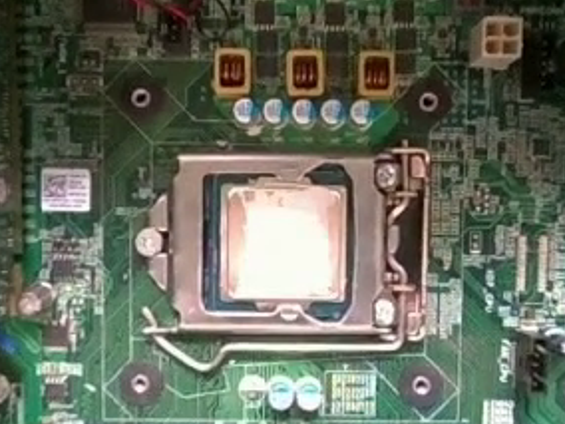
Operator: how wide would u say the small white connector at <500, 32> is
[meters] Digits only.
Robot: 0.012
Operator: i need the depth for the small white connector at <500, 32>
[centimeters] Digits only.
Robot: 19.3
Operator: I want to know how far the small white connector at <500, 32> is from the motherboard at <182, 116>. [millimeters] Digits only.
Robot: 82
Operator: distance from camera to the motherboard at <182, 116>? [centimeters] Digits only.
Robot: 20.5
